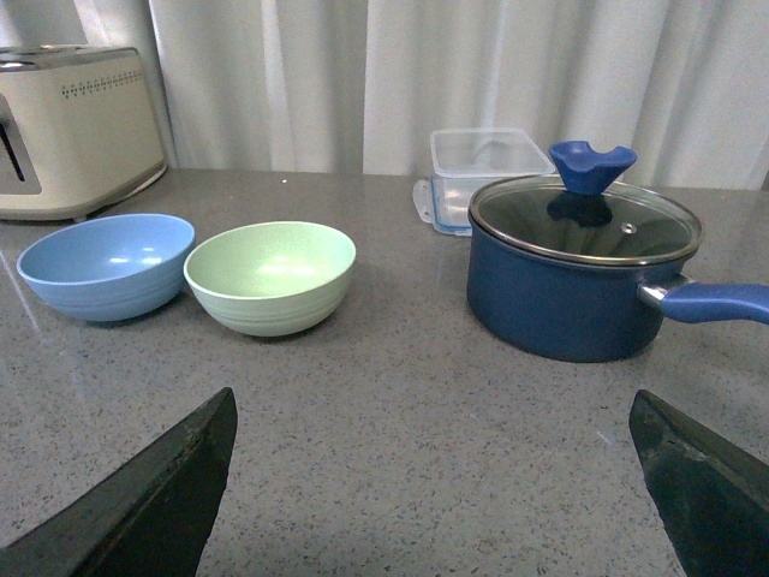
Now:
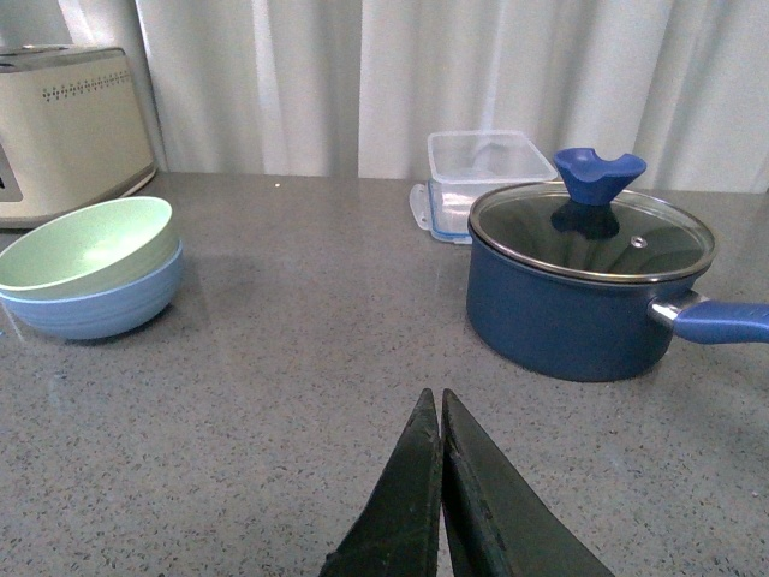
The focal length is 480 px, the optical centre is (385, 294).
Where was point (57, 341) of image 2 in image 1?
[77, 324]
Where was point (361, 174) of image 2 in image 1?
[365, 171]
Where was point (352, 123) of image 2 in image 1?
[357, 121]
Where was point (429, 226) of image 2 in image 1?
[432, 219]
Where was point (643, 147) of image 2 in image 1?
[641, 144]
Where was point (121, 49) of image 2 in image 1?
[135, 49]
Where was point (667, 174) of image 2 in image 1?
[665, 171]
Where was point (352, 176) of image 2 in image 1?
[357, 172]
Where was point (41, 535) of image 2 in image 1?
[70, 493]
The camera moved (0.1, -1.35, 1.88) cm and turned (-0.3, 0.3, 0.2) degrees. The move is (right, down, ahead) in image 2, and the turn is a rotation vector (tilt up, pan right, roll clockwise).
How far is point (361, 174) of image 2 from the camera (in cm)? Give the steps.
Same point in image 1: (365, 171)
Lens distortion: small
Without the rotation = (365, 171) rotated by (0.3, -0.3, -0.2) degrees = (362, 168)
Shift in y = 168 - 174 = -6 px, too small to triangulate
Depth by eye ~ 72.8 cm
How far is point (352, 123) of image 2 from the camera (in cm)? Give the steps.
Same point in image 1: (357, 121)
Lens distortion: small
Without the rotation = (357, 121) rotated by (0.3, -0.3, -0.2) degrees = (354, 118)
Shift in y = 118 - 123 = -5 px, too small to triangulate
Depth by eye ~ 70.2 cm
